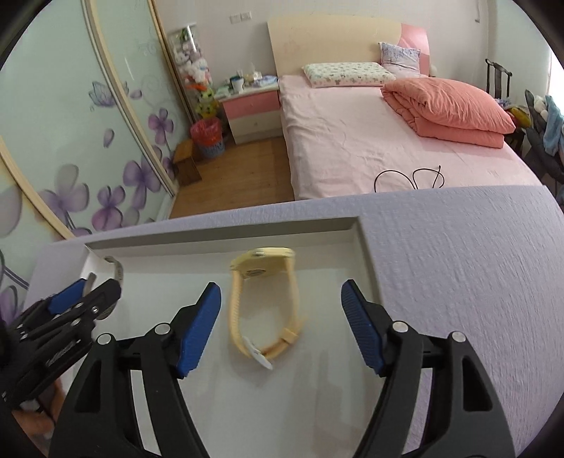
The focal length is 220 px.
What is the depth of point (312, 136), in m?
0.869
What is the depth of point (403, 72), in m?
1.207
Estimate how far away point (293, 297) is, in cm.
14.6
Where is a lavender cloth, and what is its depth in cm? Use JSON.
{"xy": [458, 282], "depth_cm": 14.2}
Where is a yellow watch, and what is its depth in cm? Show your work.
Position in the image: (261, 262)
Endpoints: (228, 312), (299, 305)
Span in pixels = sqrt((299 - 228)**2 + (312 - 305)**2) = 71 px
True span ~ 4.8 cm
Distance from the camera = focal length * true span / span in pixels = 220 * 4.8 / 71 = 14.9 cm
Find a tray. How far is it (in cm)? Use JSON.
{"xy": [225, 234], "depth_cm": 18.3}
